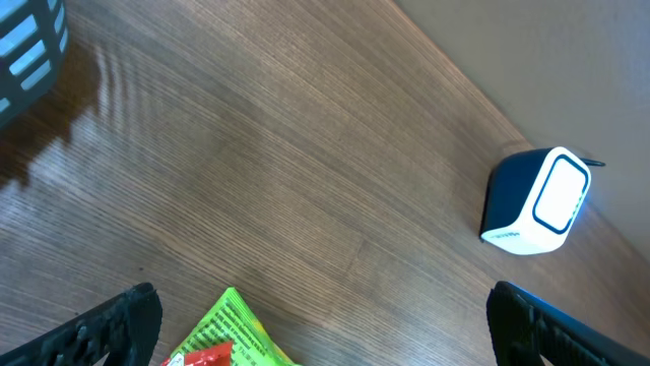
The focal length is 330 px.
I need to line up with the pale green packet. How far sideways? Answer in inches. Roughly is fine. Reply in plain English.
Probably 3 inches left.
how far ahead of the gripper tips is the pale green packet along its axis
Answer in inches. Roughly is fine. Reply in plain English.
Roughly 4 inches.
